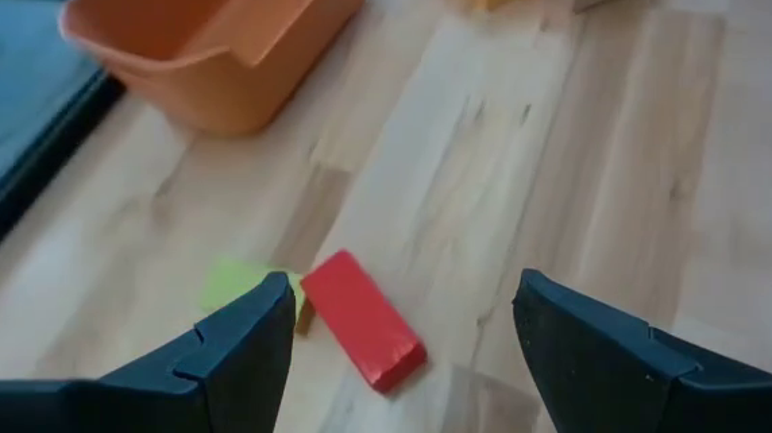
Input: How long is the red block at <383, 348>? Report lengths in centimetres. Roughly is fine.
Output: Approx. 7 centimetres
